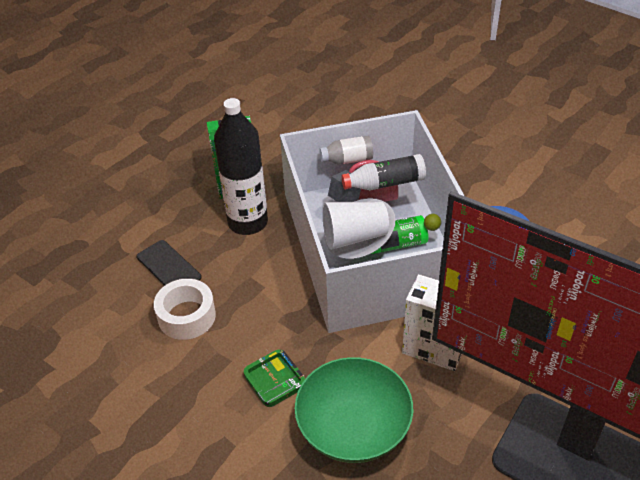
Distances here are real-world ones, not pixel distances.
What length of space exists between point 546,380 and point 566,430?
0.125 metres

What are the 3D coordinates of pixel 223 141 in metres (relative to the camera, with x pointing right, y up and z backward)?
(-0.185, 0.189, -1.518)

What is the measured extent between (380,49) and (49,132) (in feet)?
2.940

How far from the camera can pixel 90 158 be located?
187.9 centimetres

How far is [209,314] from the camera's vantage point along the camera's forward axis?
149.5 centimetres

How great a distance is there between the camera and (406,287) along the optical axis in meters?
1.456

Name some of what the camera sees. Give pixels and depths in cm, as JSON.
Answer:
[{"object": "cup", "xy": [353, 222], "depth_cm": 148.8}]

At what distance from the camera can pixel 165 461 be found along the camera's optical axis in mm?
1322

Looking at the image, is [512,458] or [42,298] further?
[42,298]

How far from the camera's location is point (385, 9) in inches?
90.87

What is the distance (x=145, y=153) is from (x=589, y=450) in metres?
1.181

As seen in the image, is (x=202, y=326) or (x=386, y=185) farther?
(x=386, y=185)

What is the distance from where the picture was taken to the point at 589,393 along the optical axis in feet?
3.820

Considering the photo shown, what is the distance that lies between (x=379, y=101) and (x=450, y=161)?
0.283m

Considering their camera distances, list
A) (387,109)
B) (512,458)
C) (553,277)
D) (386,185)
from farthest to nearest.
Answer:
(387,109), (386,185), (512,458), (553,277)

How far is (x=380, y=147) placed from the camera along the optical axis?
1.729m

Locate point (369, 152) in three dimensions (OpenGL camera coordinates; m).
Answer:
(0.104, 0.183, -1.657)

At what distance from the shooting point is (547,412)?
4.437ft
